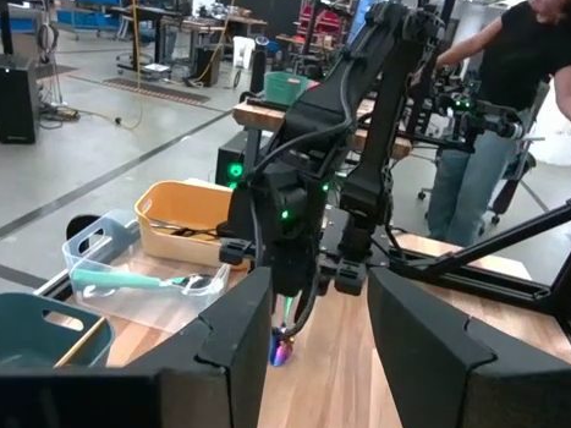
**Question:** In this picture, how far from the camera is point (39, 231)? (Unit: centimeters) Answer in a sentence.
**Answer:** The depth of point (39, 231) is 212.4 centimeters.

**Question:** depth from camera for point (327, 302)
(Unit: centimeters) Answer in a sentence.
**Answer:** The camera sees point (327, 302) at a depth of 61.2 centimeters.

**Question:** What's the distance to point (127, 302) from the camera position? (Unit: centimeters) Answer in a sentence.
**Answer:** The range from the camera to point (127, 302) is 51.8 centimeters.

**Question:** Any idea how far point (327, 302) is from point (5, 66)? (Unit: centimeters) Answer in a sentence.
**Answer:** The Euclidean distance from point (327, 302) to point (5, 66) measures 343.3 centimeters.

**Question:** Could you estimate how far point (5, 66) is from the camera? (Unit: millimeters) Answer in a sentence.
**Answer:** The distance from the camera to point (5, 66) is 2966 millimeters.

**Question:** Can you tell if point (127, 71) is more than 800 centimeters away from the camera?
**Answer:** No.

